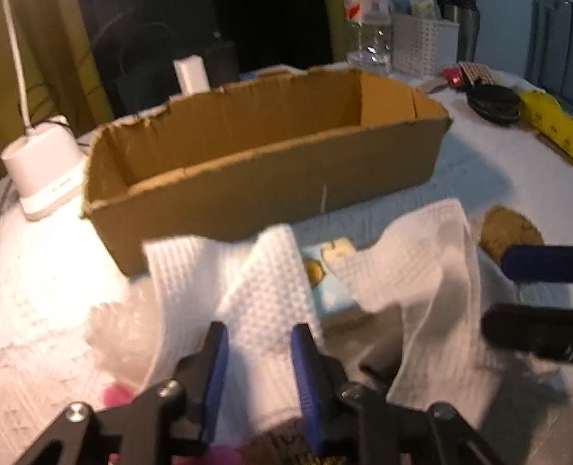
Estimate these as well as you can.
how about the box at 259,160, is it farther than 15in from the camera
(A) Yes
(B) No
B
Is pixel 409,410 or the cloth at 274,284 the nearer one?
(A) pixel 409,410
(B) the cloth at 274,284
A
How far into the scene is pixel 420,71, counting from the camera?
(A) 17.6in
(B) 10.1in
A
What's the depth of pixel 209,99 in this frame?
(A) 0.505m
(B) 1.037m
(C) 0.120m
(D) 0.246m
D
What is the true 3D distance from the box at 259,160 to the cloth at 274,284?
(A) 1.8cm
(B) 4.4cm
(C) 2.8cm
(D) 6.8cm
D
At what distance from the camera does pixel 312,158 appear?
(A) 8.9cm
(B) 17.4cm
B
